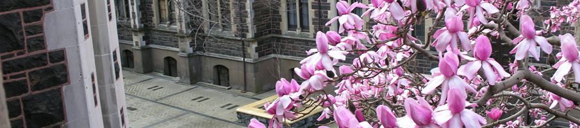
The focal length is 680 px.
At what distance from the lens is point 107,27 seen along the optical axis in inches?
227

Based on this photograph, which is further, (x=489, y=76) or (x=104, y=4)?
(x=104, y=4)

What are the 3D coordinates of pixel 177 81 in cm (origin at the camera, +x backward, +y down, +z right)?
(-2102, 55, -348)

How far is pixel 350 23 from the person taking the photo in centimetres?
406

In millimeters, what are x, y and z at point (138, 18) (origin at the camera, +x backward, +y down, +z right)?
(-22156, -1497, -4943)

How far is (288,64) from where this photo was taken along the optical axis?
18.6m

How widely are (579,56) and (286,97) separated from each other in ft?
5.04

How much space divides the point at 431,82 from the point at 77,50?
304cm

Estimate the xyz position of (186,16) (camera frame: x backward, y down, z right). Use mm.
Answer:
(-19984, -1407, -3041)

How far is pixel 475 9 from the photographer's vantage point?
342 cm

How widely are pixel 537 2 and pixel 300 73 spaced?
8.95 meters

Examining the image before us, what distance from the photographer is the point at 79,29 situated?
16.5 ft

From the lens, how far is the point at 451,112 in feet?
8.90

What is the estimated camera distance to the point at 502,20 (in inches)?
204

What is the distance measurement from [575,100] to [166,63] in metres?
19.3

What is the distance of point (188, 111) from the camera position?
17047 mm

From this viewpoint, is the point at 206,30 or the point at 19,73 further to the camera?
the point at 206,30

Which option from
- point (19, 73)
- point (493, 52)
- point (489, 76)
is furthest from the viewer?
point (493, 52)

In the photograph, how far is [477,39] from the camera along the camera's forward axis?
303 cm

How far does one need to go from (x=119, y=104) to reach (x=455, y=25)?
378 centimetres

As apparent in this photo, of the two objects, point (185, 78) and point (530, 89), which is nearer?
point (530, 89)

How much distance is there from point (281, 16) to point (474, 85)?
13.5 meters

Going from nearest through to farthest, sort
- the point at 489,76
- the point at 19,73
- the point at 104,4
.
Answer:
the point at 489,76 < the point at 19,73 < the point at 104,4
